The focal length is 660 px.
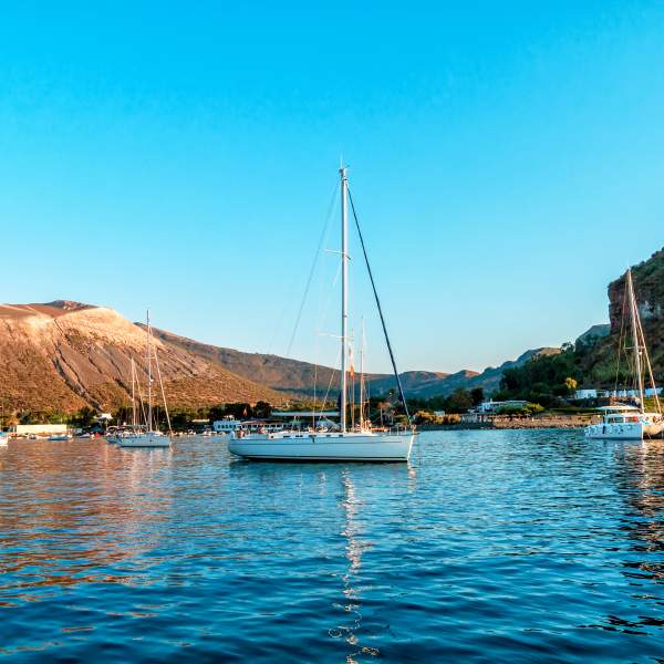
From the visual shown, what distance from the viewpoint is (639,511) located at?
27312 millimetres

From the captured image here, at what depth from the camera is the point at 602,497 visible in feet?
106

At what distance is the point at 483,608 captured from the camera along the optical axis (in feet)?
47.4

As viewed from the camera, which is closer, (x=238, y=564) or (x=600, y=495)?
(x=238, y=564)

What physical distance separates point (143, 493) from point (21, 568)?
20.3m

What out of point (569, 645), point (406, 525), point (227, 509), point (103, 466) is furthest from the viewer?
point (103, 466)

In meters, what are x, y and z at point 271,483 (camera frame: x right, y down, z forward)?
(-3.86, 9.68, 42.44)

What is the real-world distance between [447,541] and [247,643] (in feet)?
35.2

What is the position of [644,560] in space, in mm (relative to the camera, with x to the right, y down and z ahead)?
(8748, 6394, 18531)

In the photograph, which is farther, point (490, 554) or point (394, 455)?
point (394, 455)

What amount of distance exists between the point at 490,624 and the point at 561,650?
1783 mm

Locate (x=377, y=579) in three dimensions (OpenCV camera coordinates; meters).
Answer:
(1.17, 6.31, 16.89)

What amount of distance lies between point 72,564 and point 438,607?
35.5ft

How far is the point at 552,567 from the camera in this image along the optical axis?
59.1 feet

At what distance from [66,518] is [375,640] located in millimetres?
20144

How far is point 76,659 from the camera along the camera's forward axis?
464 inches

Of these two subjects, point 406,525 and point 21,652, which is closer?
point 21,652

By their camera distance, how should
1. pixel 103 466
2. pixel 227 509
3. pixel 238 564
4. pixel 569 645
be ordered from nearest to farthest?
pixel 569 645
pixel 238 564
pixel 227 509
pixel 103 466

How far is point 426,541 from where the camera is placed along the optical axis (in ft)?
71.1

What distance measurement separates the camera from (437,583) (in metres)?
16.4

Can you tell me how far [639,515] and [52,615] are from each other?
22.0m

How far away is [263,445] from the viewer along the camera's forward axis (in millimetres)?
56312

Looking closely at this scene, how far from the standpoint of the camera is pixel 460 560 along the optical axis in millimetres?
18906
